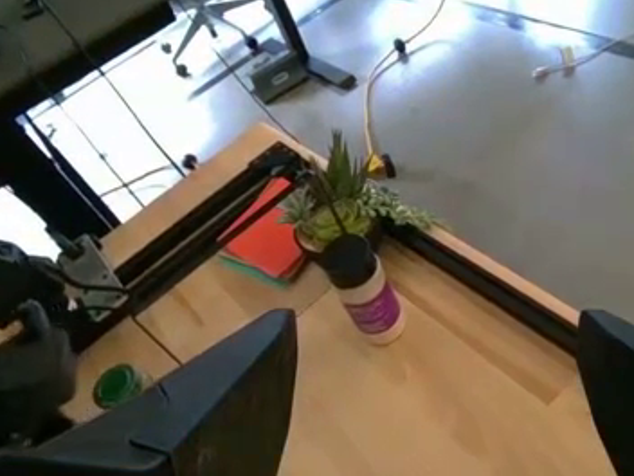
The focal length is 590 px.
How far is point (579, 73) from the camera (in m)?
2.098
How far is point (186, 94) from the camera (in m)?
2.928
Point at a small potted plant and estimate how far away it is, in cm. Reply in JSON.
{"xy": [341, 186], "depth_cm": 66.1}
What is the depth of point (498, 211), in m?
1.770
